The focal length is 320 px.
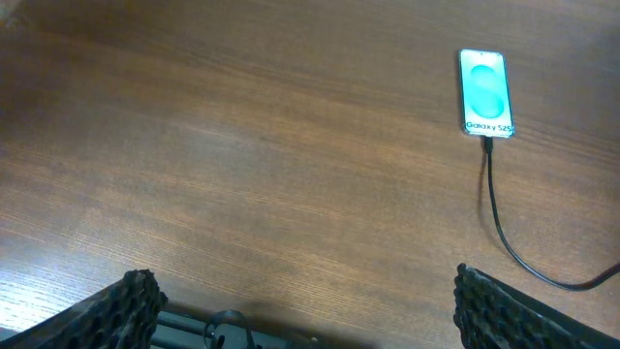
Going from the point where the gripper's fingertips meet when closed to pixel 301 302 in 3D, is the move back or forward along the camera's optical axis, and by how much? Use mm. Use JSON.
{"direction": "forward", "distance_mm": 269}

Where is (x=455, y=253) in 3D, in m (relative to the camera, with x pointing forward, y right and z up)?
(0.391, 0.181, -0.098)

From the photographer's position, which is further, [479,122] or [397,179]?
[479,122]

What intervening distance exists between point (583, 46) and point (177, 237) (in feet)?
2.27

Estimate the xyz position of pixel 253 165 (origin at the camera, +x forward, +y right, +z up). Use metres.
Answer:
(0.417, -0.076, 0.013)

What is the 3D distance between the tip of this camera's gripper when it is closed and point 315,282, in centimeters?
29.3

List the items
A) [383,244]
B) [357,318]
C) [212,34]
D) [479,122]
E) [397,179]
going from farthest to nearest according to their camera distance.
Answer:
1. [212,34]
2. [479,122]
3. [397,179]
4. [383,244]
5. [357,318]

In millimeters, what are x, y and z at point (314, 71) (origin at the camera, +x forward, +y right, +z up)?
(473, 5, 156)

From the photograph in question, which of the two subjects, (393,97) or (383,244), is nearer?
(383,244)

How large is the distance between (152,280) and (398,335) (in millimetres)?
340

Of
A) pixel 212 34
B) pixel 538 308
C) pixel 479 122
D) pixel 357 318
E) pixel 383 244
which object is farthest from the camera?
pixel 212 34

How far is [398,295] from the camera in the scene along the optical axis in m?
0.37

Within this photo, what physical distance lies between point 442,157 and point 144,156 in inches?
15.82

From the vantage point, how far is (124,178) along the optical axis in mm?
403

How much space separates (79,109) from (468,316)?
51.9 centimetres

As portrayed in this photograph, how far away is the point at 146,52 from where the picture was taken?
469 millimetres

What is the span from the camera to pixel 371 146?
0.43 meters

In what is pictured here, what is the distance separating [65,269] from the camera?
363 millimetres

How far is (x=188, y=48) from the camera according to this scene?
0.47 metres

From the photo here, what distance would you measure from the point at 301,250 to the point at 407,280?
5.21 inches

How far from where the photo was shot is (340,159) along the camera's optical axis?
16.77 inches

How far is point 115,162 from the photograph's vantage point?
40.9 centimetres

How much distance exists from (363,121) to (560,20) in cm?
40.8

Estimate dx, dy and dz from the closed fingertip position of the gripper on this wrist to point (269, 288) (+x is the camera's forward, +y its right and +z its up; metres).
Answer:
(0.273, -0.047, -0.099)

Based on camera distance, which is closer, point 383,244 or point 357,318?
point 357,318

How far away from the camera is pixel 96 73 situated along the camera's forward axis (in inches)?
17.84

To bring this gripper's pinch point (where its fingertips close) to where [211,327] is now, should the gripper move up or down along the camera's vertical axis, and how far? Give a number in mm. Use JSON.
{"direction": "down", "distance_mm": 124}
